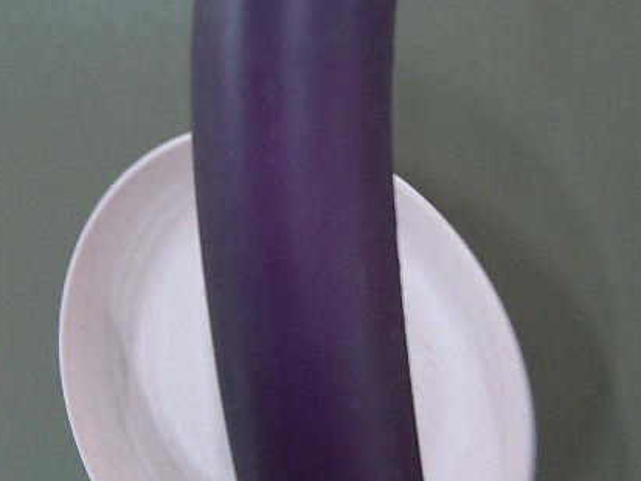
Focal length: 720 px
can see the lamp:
no
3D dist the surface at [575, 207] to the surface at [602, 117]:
33 millimetres
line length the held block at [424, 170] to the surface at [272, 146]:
not in the image
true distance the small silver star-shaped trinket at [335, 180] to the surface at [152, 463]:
not in view
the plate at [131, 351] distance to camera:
344 millimetres
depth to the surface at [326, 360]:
98 millimetres
